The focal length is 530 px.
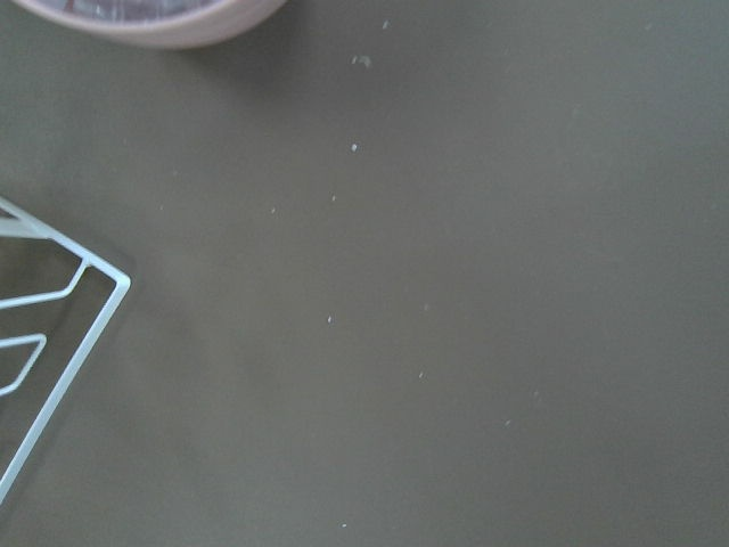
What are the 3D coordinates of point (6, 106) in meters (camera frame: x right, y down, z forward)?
(-0.234, -0.111, 0.343)

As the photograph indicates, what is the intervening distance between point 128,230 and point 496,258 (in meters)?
0.233

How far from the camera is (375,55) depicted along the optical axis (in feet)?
1.072

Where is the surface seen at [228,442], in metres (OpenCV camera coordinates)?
(-0.087, 0.106, 0.339)

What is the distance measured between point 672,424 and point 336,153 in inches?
10.38

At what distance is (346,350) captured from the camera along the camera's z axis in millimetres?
332

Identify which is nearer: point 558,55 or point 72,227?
point 558,55

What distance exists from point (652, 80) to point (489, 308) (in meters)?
0.167

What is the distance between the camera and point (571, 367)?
0.324m

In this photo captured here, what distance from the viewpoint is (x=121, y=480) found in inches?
13.54

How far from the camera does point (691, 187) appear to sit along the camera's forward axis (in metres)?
0.316

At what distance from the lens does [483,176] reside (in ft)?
1.063

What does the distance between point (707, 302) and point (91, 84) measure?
40.6 cm

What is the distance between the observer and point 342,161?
0.329 metres

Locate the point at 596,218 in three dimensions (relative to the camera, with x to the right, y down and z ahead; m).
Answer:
(0.140, -0.035, 0.320)

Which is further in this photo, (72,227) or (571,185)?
(72,227)

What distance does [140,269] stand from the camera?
33.9 cm

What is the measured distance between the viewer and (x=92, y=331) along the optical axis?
0.342 metres

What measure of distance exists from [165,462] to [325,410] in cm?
11.0

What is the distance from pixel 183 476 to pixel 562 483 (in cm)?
23.8
